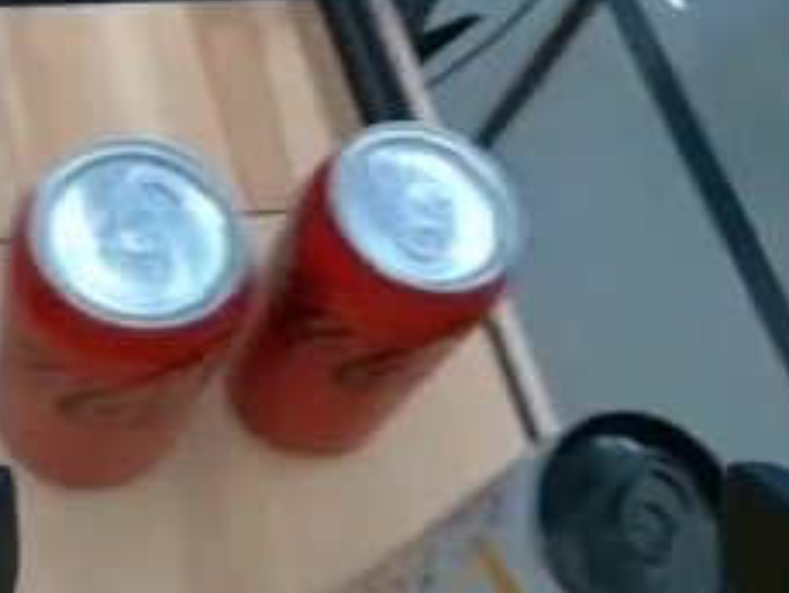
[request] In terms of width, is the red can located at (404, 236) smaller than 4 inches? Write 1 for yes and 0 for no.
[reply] 1
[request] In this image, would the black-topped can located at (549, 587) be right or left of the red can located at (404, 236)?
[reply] right
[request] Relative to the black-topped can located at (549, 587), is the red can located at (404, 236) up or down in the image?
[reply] up
